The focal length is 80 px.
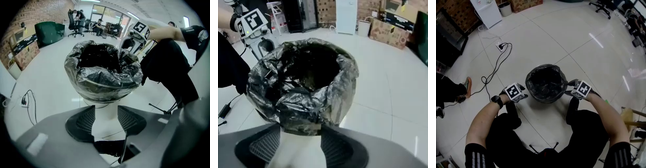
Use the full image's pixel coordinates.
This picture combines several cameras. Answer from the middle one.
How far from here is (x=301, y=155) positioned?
26.8cm

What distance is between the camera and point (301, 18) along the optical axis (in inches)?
47.27

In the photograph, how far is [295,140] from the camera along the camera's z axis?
0.308 metres

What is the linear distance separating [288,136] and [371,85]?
60.6 cm

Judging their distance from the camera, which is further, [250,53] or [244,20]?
[250,53]

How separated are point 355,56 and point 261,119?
0.934 m

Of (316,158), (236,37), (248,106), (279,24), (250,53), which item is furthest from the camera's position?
(236,37)

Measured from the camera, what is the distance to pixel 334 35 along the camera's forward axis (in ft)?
3.965

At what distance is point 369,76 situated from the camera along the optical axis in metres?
0.605

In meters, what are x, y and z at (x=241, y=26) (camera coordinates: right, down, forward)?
(-0.224, -0.182, 0.121)

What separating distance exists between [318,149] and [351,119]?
0.712ft

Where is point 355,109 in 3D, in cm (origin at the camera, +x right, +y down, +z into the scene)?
(18.6, 13.6, 43.6)

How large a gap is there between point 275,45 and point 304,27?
4.814 ft

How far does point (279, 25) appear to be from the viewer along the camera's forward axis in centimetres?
142.1

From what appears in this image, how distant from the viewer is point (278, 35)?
1.467 m

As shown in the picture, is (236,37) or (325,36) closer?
(325,36)

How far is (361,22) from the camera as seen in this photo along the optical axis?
1075 mm
